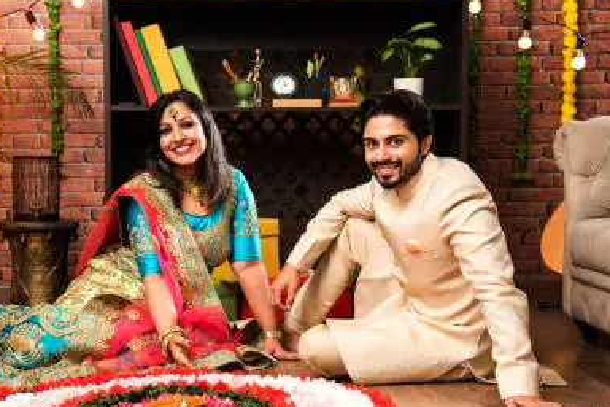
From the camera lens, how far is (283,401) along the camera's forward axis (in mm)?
2450

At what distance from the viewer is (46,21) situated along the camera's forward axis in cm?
467

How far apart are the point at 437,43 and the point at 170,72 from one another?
1.15 meters

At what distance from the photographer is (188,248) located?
325 cm

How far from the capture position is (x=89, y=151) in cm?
474

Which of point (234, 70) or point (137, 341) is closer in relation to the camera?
point (137, 341)

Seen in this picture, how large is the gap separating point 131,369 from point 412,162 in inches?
41.6

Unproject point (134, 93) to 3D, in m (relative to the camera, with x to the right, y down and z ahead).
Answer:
(-0.78, -0.51, 4.55)

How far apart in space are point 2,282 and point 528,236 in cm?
257

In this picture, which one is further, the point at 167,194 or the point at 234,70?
the point at 234,70

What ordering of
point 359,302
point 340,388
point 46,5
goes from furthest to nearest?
1. point 46,5
2. point 359,302
3. point 340,388

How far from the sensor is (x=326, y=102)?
464cm

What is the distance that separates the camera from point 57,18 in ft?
15.3

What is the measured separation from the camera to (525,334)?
8.46ft

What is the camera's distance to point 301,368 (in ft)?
10.3

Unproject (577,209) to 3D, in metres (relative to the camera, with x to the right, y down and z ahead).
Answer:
(1.03, 0.02, 3.79)

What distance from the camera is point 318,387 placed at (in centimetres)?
267

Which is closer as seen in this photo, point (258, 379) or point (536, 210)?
point (258, 379)

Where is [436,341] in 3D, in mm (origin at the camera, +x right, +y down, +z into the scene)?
(384, 403, 2920)

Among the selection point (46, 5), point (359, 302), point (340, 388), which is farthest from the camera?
point (46, 5)

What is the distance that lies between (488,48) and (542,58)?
27 cm

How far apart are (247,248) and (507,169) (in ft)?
6.34

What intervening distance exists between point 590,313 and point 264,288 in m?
1.19
